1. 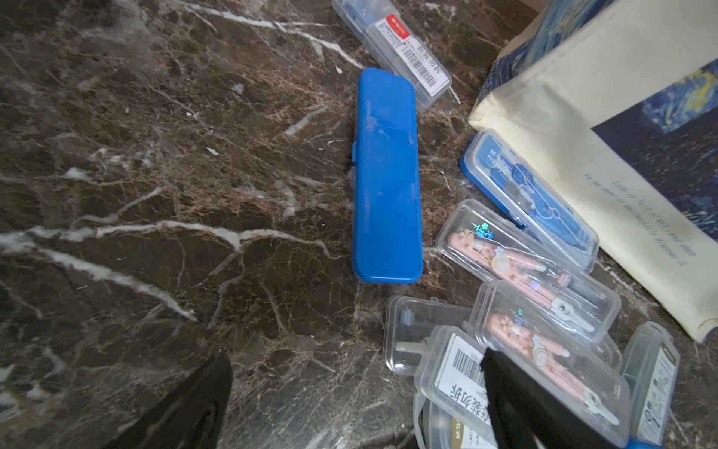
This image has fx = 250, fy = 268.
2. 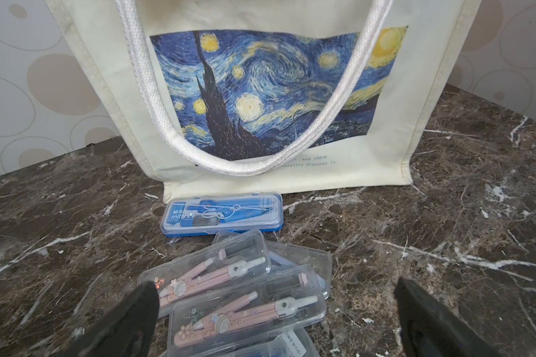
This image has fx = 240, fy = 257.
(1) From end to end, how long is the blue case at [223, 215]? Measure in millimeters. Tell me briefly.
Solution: 158 mm end to end.
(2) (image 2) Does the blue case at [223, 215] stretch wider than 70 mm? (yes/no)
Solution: no
